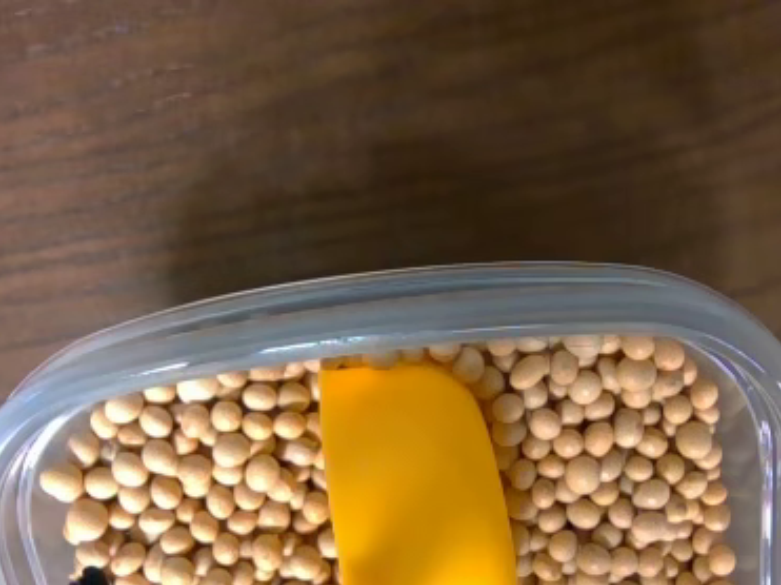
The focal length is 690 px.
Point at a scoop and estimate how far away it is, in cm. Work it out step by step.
Position in the image: (413, 474)
Opposite edges: (340, 565), (511, 542)
Span in the image = √((511 - 340)² + (565 - 542)²) = 173 px
True span ≈ 3.4 cm
Depth = focal length × true span / span in the image = 690 × 3.4 / 173 = 13.6 cm
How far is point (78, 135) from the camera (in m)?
0.170
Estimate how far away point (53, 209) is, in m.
0.175
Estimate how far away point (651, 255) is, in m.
0.183
